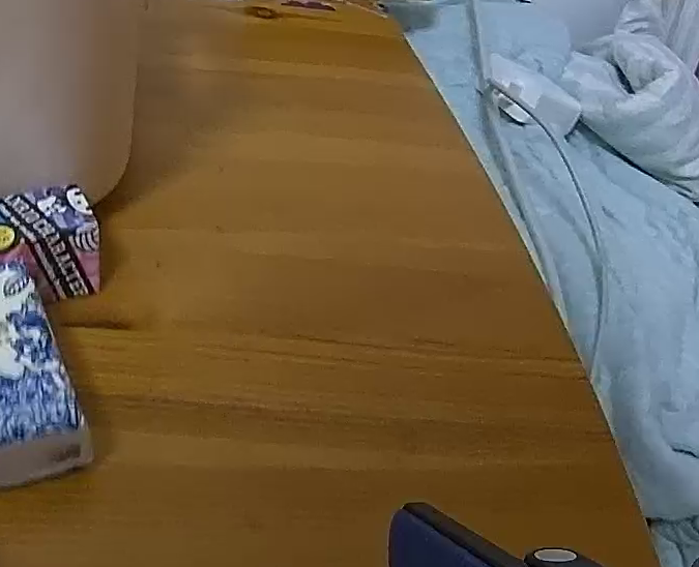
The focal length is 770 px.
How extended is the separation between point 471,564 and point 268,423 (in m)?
0.106

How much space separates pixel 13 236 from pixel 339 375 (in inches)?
4.05

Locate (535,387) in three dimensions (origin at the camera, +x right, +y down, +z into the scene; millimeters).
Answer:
(60, 32, 241)

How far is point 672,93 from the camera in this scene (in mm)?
482

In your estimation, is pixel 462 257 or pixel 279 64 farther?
pixel 279 64

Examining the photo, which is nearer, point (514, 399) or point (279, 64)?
point (514, 399)

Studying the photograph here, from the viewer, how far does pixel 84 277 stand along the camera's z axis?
0.732ft

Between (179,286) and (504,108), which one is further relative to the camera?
(504,108)

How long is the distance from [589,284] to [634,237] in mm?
79

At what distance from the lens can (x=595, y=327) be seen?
1.261ft

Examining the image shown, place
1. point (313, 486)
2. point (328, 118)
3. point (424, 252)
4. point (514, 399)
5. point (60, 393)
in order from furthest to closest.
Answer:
point (328, 118)
point (424, 252)
point (514, 399)
point (313, 486)
point (60, 393)

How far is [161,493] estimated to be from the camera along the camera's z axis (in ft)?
0.597

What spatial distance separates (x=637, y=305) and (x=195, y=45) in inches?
10.74

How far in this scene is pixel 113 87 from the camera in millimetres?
222

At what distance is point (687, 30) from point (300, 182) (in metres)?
0.556

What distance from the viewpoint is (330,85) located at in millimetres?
368

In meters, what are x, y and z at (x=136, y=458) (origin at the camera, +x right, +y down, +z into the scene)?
(-0.053, 0.045, 0.187)

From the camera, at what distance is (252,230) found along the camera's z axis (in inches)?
10.55

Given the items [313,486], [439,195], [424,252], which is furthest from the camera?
[439,195]

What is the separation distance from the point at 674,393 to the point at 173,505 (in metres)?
0.311

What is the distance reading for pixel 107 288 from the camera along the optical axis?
232 millimetres

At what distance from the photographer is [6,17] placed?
0.183 metres

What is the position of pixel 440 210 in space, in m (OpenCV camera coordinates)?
(0.036, -0.028, 0.303)
